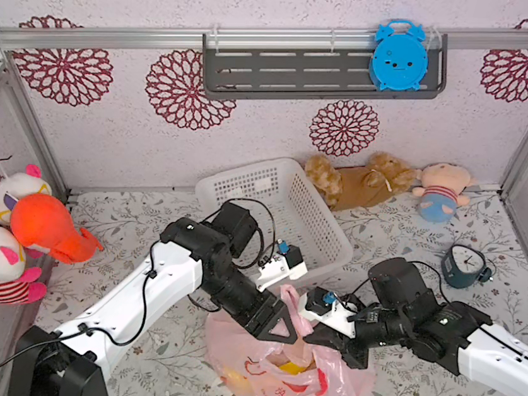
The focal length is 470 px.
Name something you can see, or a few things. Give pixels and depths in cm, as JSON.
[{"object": "red plush toy", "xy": [48, 223], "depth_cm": 89.4}, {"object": "brown teddy bear", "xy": [376, 183], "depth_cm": 109.1}, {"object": "blue alarm clock", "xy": [399, 52], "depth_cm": 91.7}, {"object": "small doll blue outfit", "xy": [441, 191], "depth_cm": 114.2}]
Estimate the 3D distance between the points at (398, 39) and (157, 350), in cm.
78.0
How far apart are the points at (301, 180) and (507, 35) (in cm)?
52.0
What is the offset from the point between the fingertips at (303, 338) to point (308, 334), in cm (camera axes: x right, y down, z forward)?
0.7, -1.1, -2.1
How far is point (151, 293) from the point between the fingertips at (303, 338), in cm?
33.1
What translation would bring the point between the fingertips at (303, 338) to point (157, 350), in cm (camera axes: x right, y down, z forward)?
-28.0, 6.3, 17.7
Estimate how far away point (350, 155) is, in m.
1.213
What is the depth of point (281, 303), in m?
0.699
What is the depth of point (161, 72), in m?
1.027
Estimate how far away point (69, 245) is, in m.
0.943
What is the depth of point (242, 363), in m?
0.786
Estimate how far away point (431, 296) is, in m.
0.637
